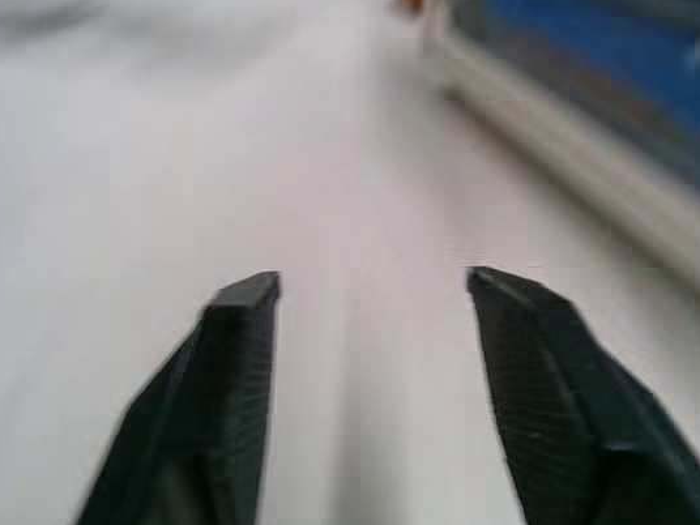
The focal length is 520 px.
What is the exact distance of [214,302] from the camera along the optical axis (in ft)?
0.258

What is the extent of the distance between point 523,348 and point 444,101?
33.6 centimetres

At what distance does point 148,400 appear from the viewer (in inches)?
2.60

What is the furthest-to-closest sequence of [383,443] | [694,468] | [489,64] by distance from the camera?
[489,64], [383,443], [694,468]

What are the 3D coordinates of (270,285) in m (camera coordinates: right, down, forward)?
(-0.014, 0.004, 0.091)

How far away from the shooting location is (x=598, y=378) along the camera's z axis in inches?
2.47

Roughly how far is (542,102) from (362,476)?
0.764ft

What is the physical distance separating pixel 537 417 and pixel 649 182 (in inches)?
8.59

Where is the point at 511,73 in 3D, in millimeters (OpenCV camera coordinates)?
(99, -116, 311)

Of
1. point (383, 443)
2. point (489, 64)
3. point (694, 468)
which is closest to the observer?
point (694, 468)

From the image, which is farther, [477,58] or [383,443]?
[477,58]

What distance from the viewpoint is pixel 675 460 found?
5.9 cm

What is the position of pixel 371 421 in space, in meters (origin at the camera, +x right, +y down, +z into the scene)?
(0.007, 0.049, 0.160)

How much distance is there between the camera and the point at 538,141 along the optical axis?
293mm

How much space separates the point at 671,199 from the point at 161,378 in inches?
9.62

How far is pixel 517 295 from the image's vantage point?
78mm

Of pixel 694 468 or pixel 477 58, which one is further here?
pixel 477 58

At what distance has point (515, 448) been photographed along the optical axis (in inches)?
3.04

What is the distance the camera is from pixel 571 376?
0.063 m

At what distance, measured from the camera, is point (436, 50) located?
1.148ft
